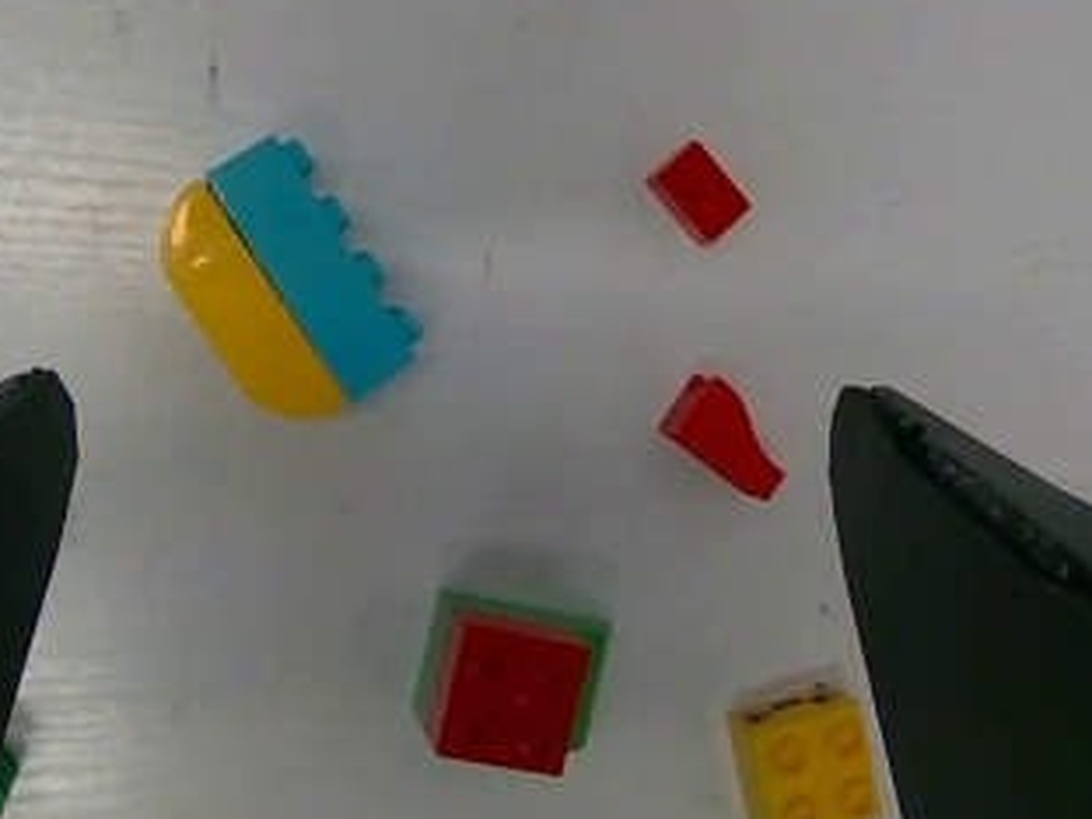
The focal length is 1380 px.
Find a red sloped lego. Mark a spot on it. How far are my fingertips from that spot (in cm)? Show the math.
Where the fingertips would meet: at (448, 406), depth ≈ 14.9 cm
Red sloped lego: at (512, 687), depth ≈ 32.3 cm
Ahead = object depth − fingertip depth = 32.3 − 14.9 = 17.4 cm
Right of the fingertips ≈ 0.8 cm
Down from the fingertips ≈ 8.7 cm
Total distance = √(ahead² + right² + down²) = √(17.4² + 0.8² + 8.7²) = 19.5 cm
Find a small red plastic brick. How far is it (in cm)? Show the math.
Location: (691, 180)
Edge pixels: (669, 158), (727, 227)
Apparent size = √((727 − 669)² + (227 − 158)²) = 90 px
Physical size ≈ 2.4 cm
Distance from the camera = focal length × physical size ÷ apparent size = 1380 × 2.4 ÷ 90 = 36.8 cm
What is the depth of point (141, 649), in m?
0.342
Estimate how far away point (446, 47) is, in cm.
36.3
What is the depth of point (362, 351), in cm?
32.3
